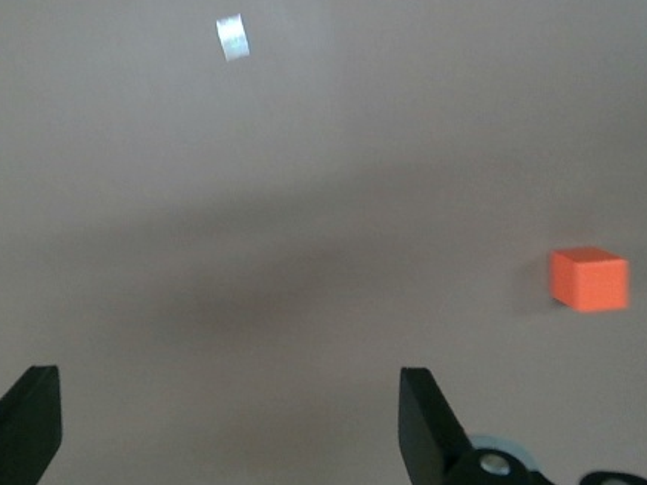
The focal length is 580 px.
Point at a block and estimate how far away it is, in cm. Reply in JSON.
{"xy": [588, 275], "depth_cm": 54.7}
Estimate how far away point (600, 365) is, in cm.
61.0
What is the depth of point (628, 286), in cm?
60.2
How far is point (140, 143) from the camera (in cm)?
55.7
